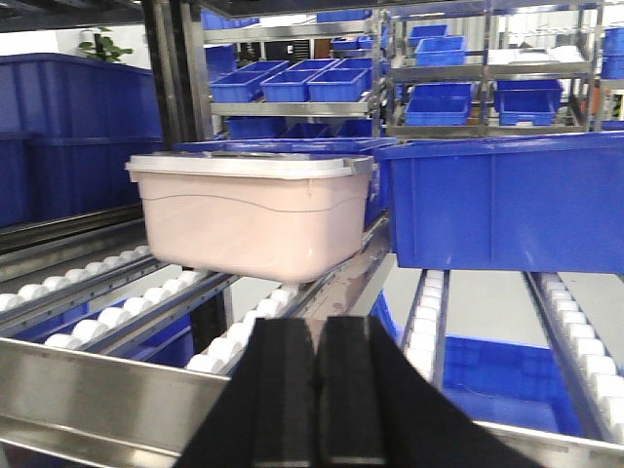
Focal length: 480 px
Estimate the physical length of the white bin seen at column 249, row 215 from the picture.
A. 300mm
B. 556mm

A

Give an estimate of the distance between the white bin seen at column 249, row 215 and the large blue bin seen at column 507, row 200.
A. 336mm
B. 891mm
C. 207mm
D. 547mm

A

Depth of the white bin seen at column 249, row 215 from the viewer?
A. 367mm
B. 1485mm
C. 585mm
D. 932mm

C

